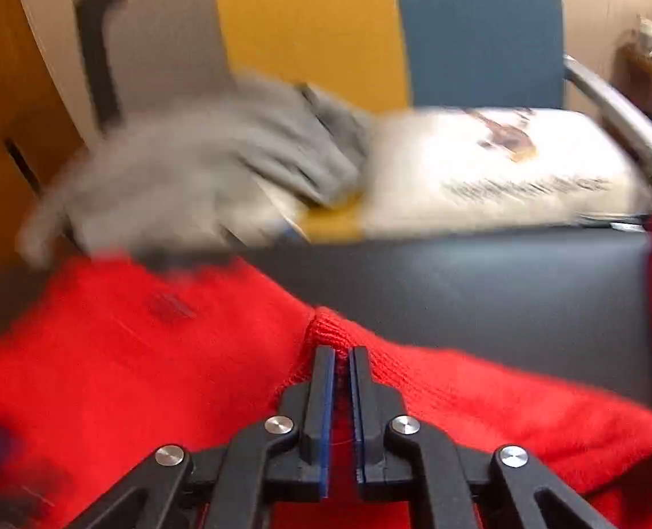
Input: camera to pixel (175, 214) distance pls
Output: 0.581 metres
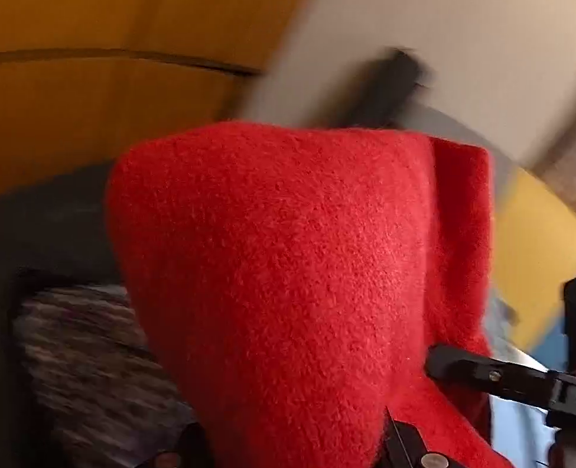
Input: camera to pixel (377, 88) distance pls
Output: 1.129 metres
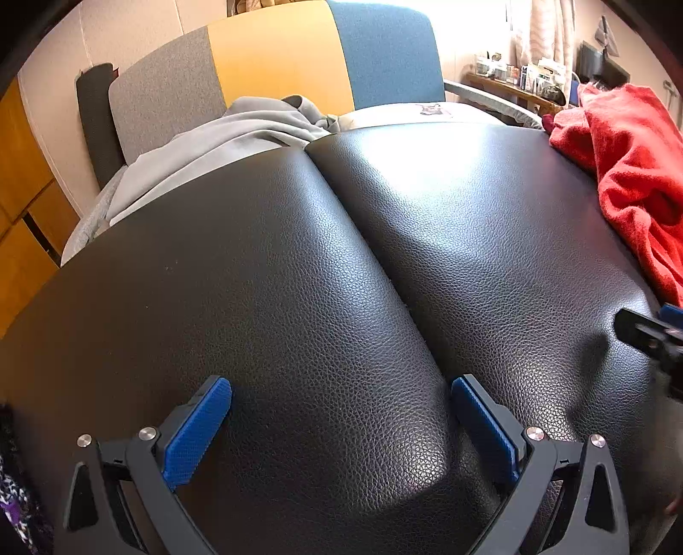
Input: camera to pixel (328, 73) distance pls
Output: 0.584 metres
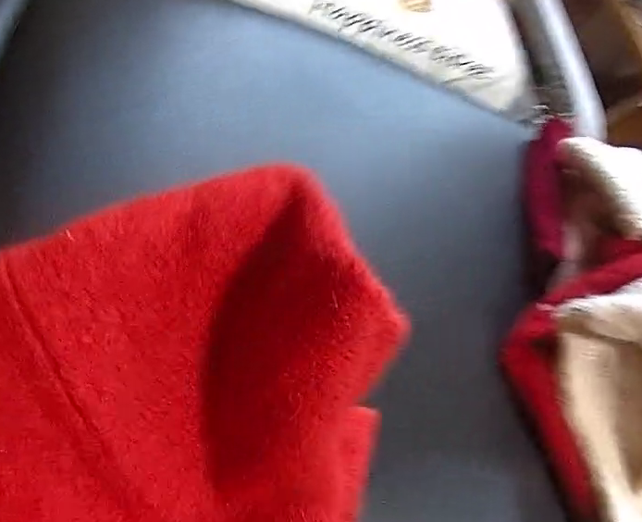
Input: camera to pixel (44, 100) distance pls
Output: 0.303 metres
